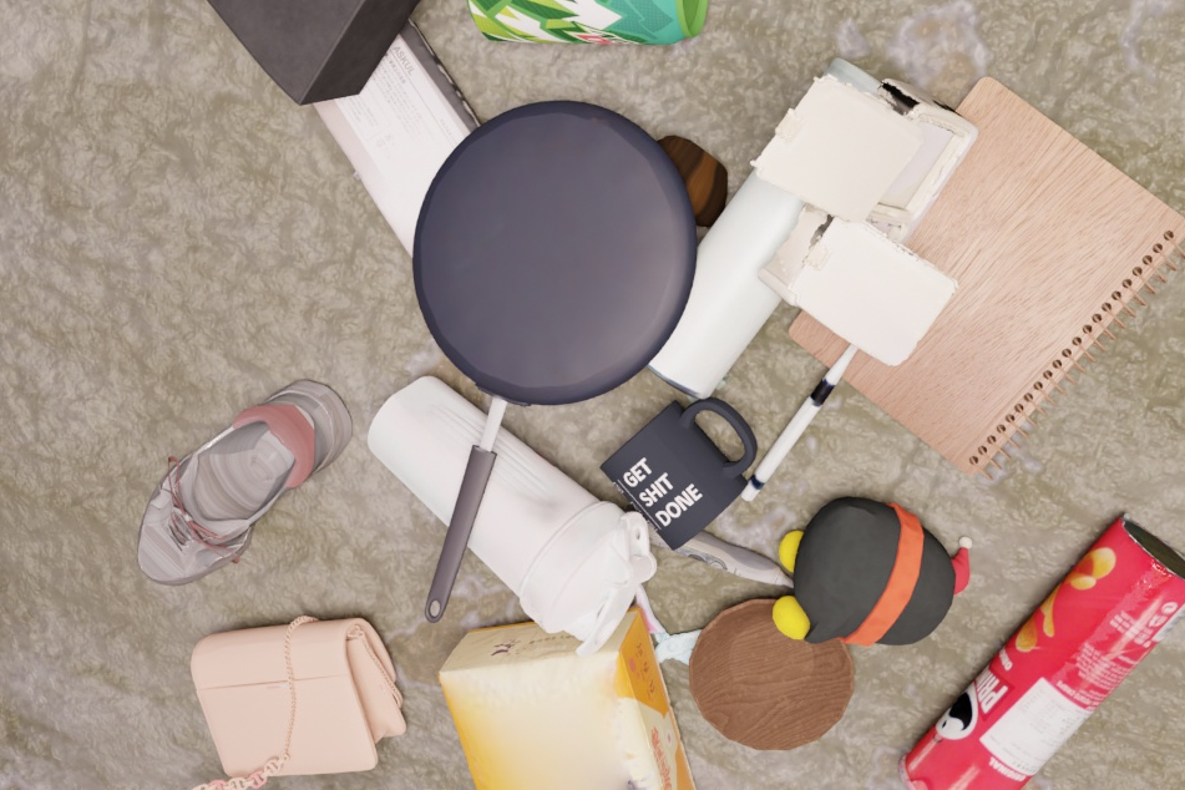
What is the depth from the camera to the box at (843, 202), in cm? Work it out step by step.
Opposite edges: (880, 87), (880, 362)
Real size across the line of sight ≈ 15.3 cm
Apparent size = 362 − 87 = 275 px
Focal length ≈ 1140 px
Depth = focal length × real size ÷ apparent size = 1140 × 15.3 ÷ 275 = 63.4 cm
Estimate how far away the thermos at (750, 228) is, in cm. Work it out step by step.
Opposite edges: (840, 59), (686, 394)
Real size across the line of sight ≈ 23.8 cm
Apparent size = √((840 − 686)² + (394 − 59)²) = 369 px
Depth = focal length × real size ÷ apparent size = 1140 × 23.8 ÷ 369 = 73.5 cm
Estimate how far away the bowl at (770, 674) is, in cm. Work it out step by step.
Opposite edges: (688, 673), (854, 673)
Real size across the line of sight ≈ 11.9 cm
Apparent size = 854 − 688 = 166 px
Depth = focal length × real size ÷ apparent size = 1140 × 11.9 ÷ 166 = 81.7 cm
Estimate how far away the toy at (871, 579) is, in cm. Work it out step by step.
Opposite edges: (779, 563), (969, 563)
Real size across the line of sight ≈ 12.6 cm
Apparent size = 969 − 779 = 190 px
Depth = focal length × real size ÷ apparent size = 1140 × 12.6 ÷ 190 = 75.6 cm
